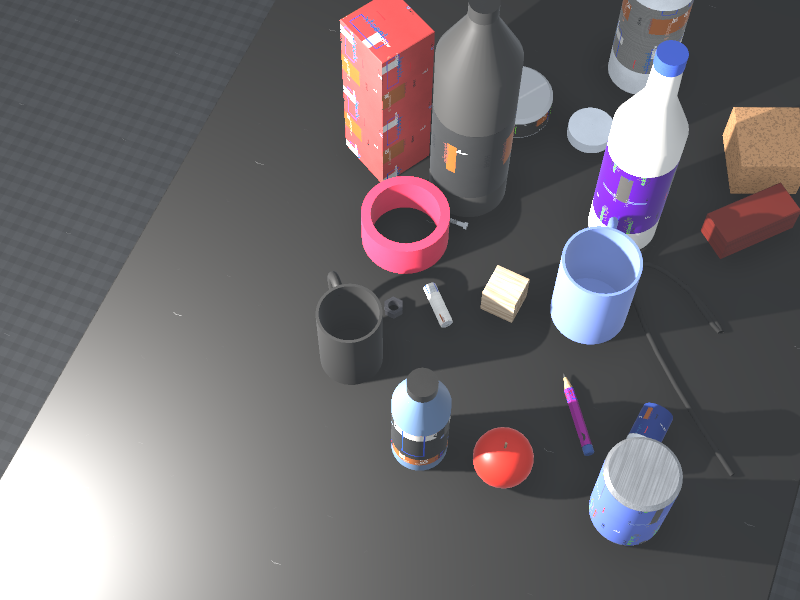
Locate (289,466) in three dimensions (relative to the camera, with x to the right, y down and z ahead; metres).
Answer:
(-0.113, 0.170, 1.335)

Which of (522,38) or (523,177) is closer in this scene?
(523,177)

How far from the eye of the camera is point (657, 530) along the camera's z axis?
50.91 inches

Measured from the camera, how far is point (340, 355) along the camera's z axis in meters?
1.319

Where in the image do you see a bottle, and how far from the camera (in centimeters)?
(420,420), 123.4 centimeters

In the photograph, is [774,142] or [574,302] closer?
[574,302]

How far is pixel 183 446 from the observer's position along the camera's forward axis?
134.5 centimetres

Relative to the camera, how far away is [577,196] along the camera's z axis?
149.2 cm

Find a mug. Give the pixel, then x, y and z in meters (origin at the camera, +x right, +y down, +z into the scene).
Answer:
(349, 322), at (-0.054, 0.024, 1.391)

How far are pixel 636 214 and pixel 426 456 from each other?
13.54 inches

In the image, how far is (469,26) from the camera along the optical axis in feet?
4.075

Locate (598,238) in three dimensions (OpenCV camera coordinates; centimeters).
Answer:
(20.7, -6.4, 136.2)

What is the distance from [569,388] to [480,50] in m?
0.365

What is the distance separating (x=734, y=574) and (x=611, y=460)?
0.188 m

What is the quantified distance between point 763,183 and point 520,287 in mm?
317

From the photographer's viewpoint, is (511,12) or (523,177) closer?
(523,177)

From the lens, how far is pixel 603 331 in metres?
1.378

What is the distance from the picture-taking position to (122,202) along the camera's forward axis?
2280 millimetres

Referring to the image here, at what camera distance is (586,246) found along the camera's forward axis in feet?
4.510
